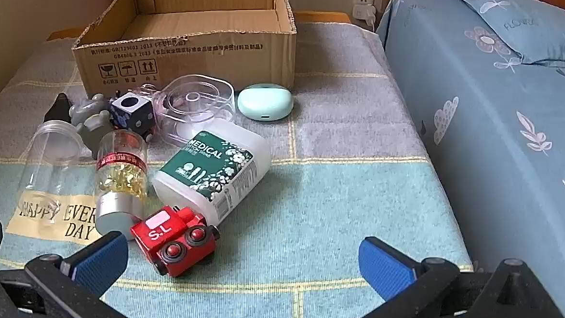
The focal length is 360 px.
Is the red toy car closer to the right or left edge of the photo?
left

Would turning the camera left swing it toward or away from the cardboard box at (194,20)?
toward

